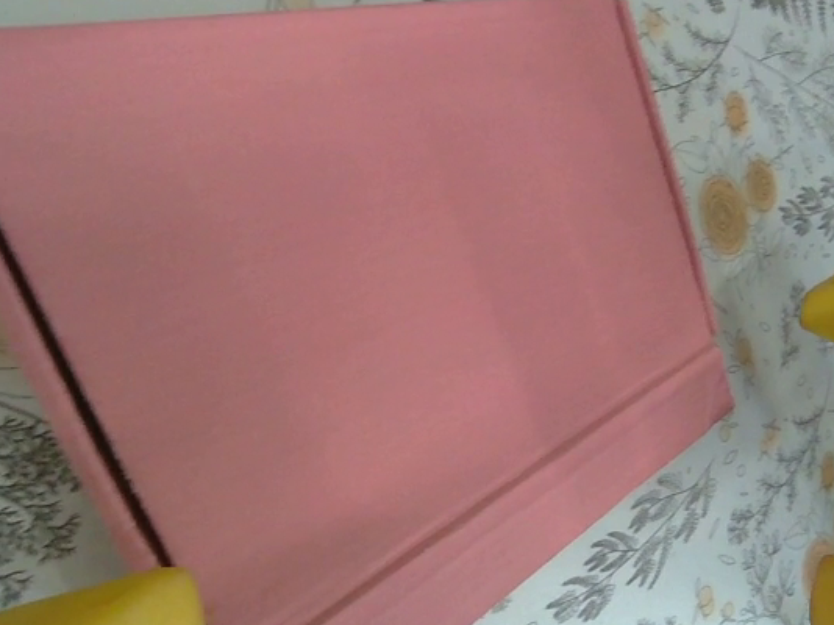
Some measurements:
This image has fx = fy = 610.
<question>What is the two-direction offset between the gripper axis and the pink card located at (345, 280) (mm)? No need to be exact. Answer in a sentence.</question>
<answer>The horizontal and vertical correction to target the pink card is 36mm left and 28mm up.</answer>
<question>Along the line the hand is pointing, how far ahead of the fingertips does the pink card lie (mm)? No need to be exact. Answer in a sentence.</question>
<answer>The forward offset of the pink card from the gripper's fingertips along the gripper's pointing direction is 69mm.</answer>
